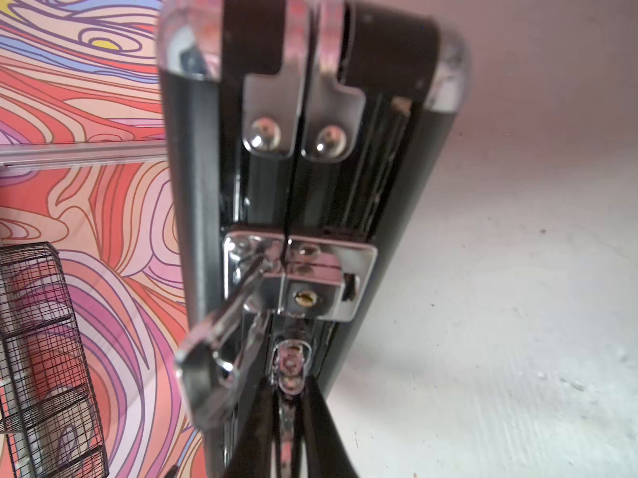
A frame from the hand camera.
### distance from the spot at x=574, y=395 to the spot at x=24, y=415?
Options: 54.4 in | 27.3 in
27.3 in

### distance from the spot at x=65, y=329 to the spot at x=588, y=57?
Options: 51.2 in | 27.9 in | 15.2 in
27.9 in

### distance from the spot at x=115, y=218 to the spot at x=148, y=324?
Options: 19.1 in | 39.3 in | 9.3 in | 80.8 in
9.3 in

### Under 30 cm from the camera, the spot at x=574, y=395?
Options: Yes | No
Yes

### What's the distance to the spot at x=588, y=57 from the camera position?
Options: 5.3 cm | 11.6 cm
11.6 cm

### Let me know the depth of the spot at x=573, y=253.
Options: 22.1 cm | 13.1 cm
13.1 cm

